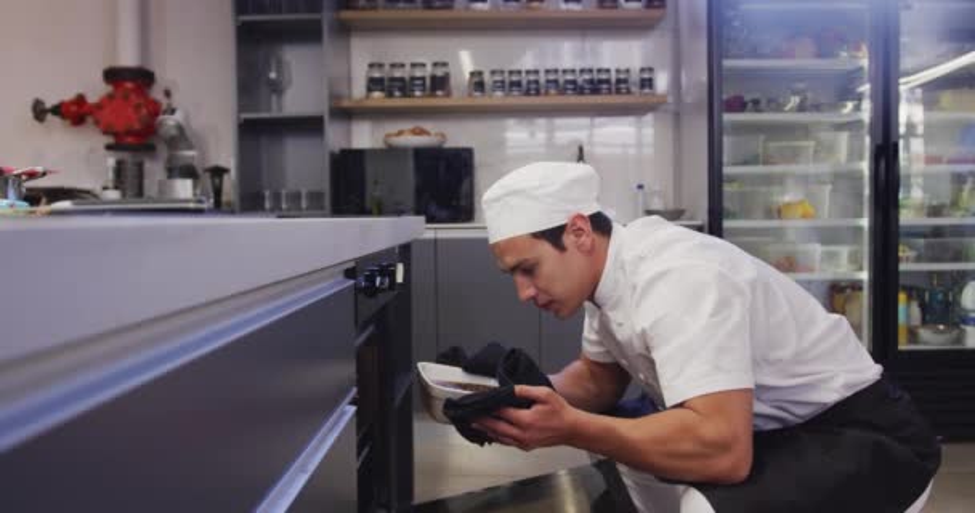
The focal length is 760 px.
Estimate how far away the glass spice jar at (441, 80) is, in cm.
385.2
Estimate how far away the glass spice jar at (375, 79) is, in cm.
383.6
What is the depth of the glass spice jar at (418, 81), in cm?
381.4
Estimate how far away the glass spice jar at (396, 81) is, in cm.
384.0
